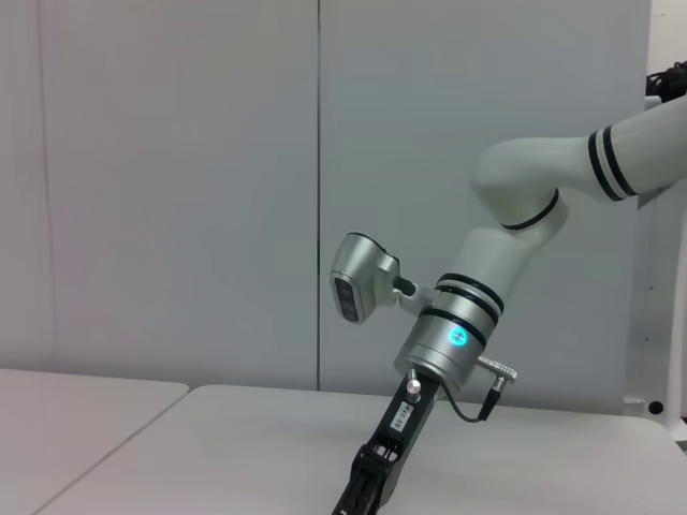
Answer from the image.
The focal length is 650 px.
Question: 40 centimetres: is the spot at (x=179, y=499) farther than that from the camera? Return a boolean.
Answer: true

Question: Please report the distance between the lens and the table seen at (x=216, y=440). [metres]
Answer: 0.692 metres

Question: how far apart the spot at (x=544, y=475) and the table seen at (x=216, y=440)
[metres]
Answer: 0.331 metres

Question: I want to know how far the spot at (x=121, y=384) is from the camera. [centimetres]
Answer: 85.8 centimetres

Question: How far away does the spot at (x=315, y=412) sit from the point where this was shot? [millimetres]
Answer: 772 millimetres

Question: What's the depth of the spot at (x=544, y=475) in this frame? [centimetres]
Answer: 62.1 centimetres

